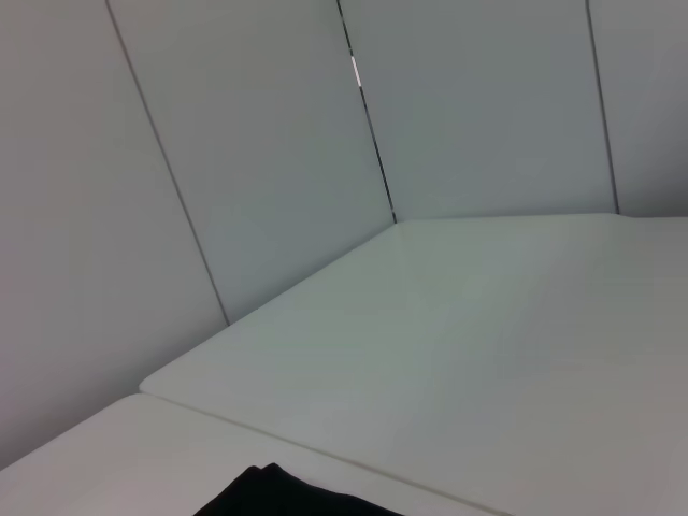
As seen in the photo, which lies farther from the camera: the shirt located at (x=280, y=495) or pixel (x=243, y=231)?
Pixel (x=243, y=231), by depth.
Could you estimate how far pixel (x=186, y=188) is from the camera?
Roughly 92.6 centimeters.
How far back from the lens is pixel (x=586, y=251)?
85.3 centimeters, roughly.
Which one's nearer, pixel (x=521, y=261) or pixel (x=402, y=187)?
That's pixel (x=521, y=261).
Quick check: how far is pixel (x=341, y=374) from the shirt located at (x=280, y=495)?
I'd say 19.5 centimeters.
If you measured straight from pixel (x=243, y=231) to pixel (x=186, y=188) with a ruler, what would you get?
About 11.4 centimeters, straight-line.
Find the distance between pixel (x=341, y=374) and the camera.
Approximately 72.2 centimeters.
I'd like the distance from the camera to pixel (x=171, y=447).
Its depth is about 68.1 centimeters.
